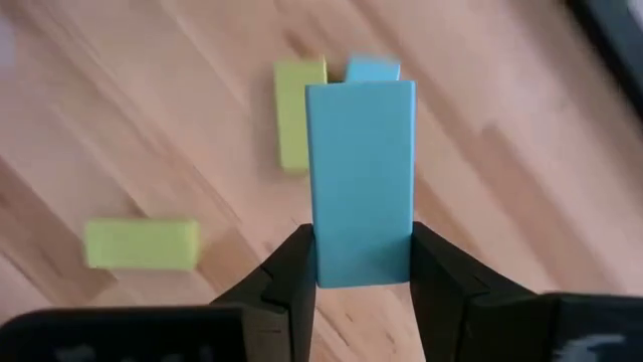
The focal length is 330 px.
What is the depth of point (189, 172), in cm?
20.2
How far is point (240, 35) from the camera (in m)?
0.192
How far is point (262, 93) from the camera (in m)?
0.197
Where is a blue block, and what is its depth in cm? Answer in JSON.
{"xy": [363, 181], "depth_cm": 9.0}
